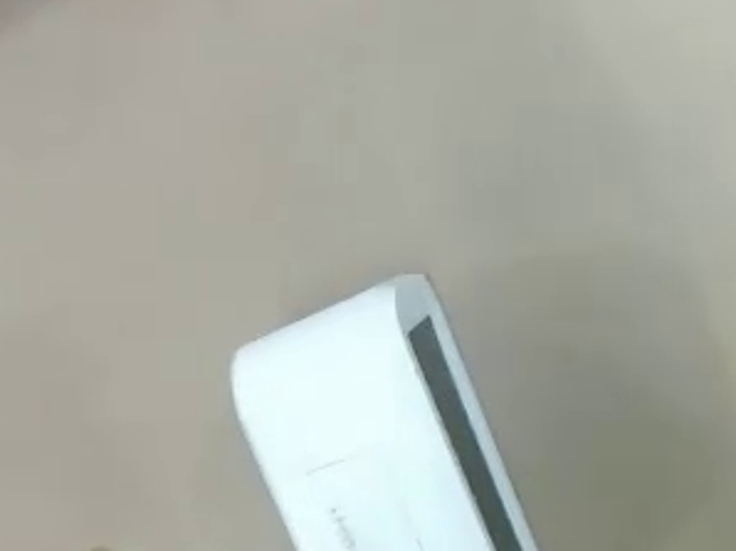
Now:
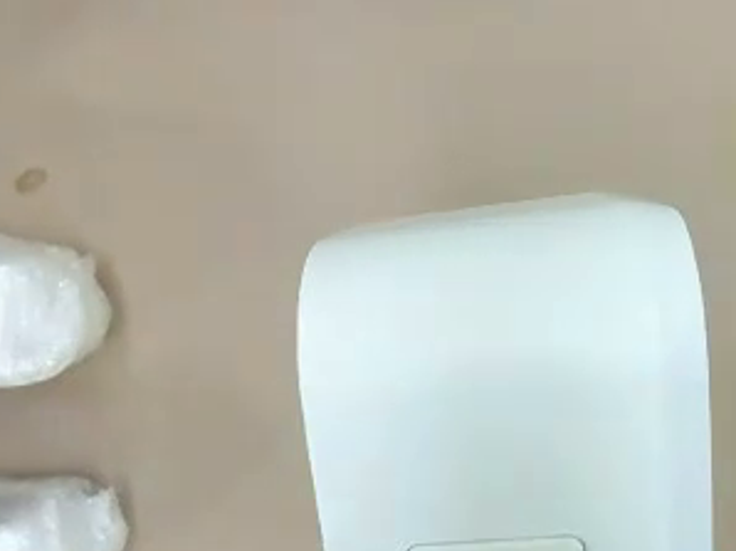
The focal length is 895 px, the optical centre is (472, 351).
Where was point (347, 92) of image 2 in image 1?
[456, 364]
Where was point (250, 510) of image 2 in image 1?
out of view
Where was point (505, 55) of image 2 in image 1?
[646, 253]
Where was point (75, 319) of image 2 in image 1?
out of view
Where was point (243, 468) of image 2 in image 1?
out of view
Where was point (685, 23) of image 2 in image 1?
out of view
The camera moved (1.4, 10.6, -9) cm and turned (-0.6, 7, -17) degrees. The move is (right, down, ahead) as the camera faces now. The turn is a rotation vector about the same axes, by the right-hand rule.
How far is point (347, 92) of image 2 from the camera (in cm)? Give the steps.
In image 1: (456, 364)
Lens distortion: too large to triangulate
Estimated depth: about 37.4 cm
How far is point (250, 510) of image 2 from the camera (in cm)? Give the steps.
In image 1: out of view, so can't triangulate
Estimated depth: about 40.5 cm
